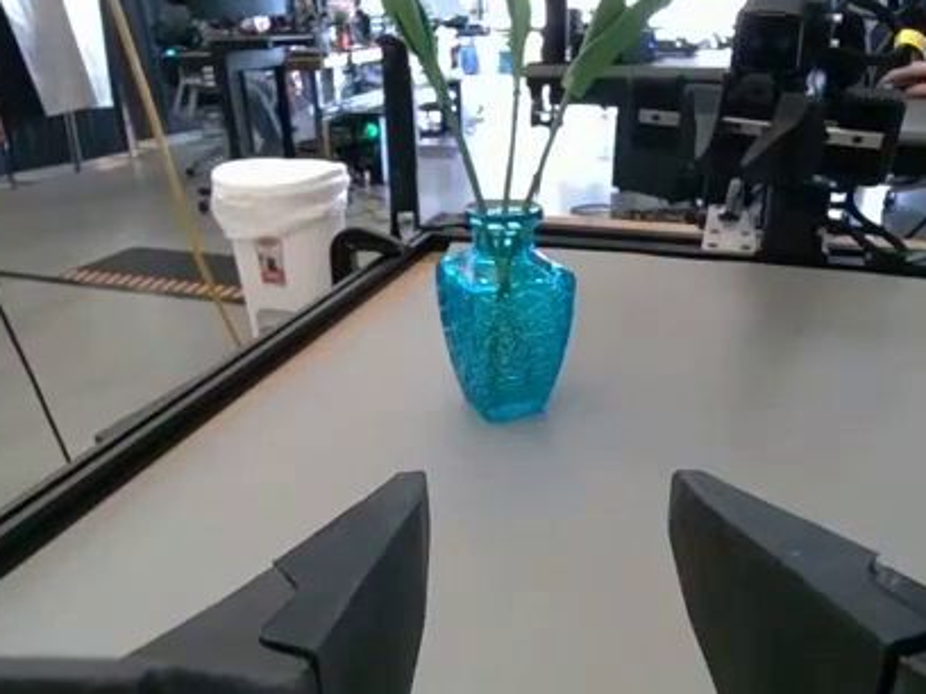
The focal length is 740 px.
Question: By how much should the gripper move forward to bring its tips level with the long leaf near 604,44 in cm?
Answer: 32.1 cm

Question: By how much should the gripper move forward to bring its tips level with the blue vase in cm?
Answer: 32.2 cm

Question: By how much should the gripper move forward to bring its tips level with the stem near 529,205 in cm?
Answer: 34.6 cm

Question: Where does the long leaf near 604,44 sit, left or right, with respect to the gripper?
Answer: right

Question: How big a vertical shift, in the gripper's own frame, aims the gripper at the stem near 529,205 in cm?
Answer: 1.1 cm up

Question: Up or down from the gripper's aim in the wrist cam: how far to the long leaf near 604,44 in cm?
Answer: 9.5 cm up

